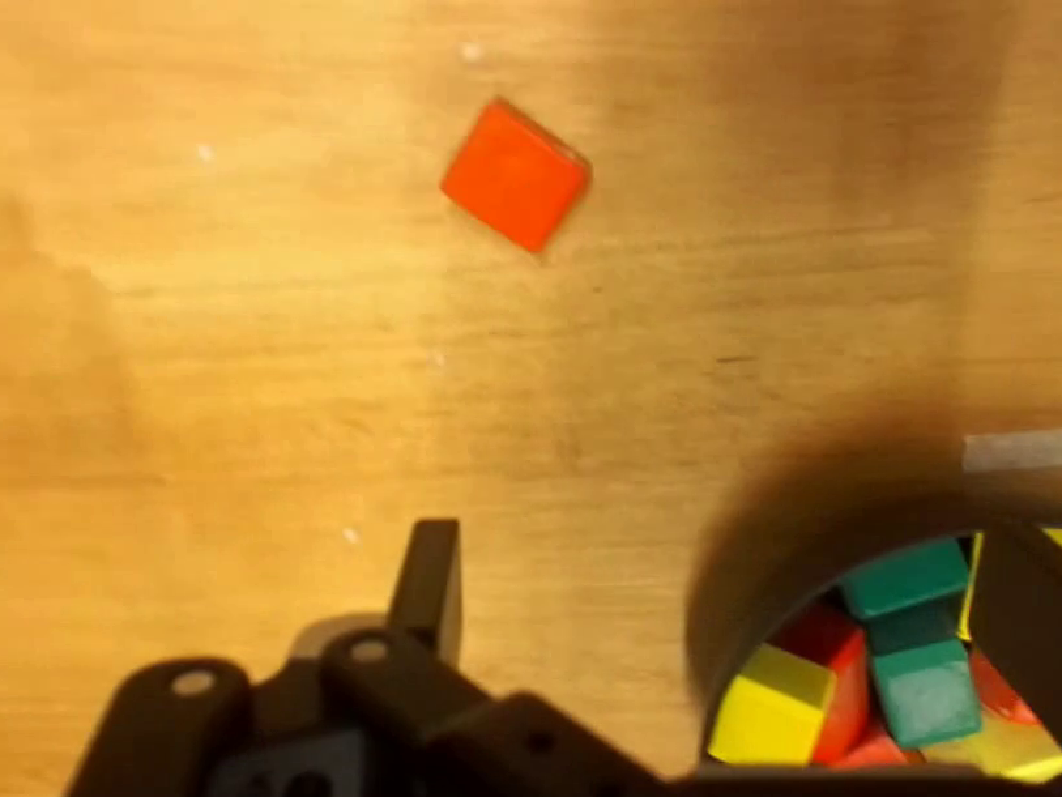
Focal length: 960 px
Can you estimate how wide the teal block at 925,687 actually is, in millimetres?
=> 27 millimetres
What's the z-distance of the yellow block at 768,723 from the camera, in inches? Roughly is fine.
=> 11 inches
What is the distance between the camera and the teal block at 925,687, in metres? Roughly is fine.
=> 0.29 metres
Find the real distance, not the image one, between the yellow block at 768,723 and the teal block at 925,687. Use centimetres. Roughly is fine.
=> 5 centimetres
